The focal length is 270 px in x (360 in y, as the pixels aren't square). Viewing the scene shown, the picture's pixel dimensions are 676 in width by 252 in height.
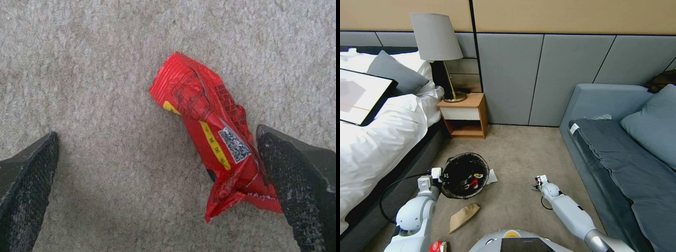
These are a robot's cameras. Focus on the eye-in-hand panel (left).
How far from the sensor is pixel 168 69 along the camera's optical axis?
5.36 inches

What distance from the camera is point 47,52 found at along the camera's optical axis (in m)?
0.13

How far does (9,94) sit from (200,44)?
102 millimetres

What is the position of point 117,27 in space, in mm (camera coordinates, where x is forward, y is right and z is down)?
(143, -27, -39)

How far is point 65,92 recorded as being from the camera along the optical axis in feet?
0.44

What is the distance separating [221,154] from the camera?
0.13 metres

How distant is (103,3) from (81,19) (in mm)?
13

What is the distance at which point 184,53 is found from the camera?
0.491 ft

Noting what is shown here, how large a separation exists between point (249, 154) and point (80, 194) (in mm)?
84

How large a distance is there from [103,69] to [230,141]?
69 mm

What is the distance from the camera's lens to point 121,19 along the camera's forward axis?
14.3 centimetres

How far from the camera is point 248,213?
0.494 ft

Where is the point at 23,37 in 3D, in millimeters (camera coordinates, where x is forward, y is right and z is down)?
(132, -73, -34)

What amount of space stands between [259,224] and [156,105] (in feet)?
0.24

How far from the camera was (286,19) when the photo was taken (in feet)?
0.54

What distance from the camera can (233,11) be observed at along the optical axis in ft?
0.52

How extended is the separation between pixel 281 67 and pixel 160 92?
7.3 centimetres

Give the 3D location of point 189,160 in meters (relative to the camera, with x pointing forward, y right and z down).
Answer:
(0.147, 0.011, 0.014)
